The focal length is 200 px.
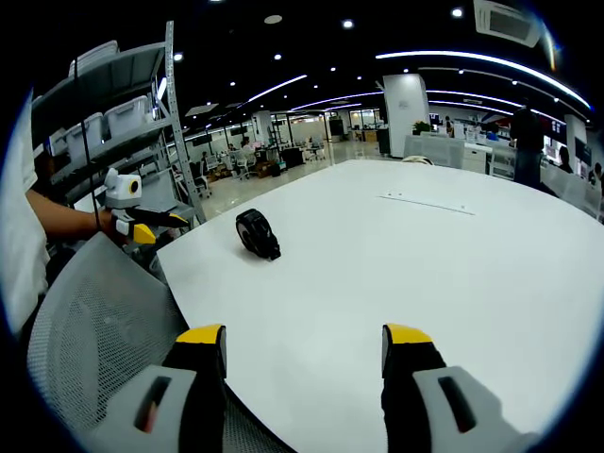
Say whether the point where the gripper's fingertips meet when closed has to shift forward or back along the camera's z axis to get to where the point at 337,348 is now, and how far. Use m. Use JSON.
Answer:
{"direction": "forward", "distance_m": 0.070}

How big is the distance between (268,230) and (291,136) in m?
5.89

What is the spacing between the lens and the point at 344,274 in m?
0.30

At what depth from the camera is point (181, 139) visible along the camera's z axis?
0.83 meters

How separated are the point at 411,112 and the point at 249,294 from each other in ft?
18.56

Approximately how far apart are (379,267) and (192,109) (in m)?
6.11

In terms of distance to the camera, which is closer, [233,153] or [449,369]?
[449,369]

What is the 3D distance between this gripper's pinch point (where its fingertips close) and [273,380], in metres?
0.11

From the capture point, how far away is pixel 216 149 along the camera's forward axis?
5292 millimetres

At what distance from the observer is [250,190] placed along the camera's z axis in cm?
395.0

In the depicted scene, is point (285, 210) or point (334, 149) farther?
point (334, 149)

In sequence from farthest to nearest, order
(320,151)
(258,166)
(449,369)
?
(320,151)
(258,166)
(449,369)

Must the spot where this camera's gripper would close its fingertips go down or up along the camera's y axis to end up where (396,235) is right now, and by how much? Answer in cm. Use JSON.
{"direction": "up", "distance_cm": 5.8}

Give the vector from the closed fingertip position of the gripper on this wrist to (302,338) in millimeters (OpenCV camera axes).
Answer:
(-7, 64, 91)

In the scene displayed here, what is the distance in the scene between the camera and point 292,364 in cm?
18.6

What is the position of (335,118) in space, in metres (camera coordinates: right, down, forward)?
(0.936, -3.575, 5.408)

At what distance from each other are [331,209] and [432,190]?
36.5cm

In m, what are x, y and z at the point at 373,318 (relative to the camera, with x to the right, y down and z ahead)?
(0.084, 0.106, 0.222)

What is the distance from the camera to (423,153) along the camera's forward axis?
1042 millimetres

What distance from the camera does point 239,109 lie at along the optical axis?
5.21 m

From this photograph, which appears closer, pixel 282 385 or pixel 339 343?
pixel 282 385

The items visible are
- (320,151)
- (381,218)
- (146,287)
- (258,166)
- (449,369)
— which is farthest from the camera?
(320,151)

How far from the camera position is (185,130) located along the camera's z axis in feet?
15.83

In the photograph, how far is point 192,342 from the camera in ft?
0.34

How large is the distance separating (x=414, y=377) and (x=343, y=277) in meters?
0.23

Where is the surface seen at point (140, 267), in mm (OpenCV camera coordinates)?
(-327, 67, 291)

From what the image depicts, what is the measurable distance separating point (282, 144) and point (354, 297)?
6.01 m
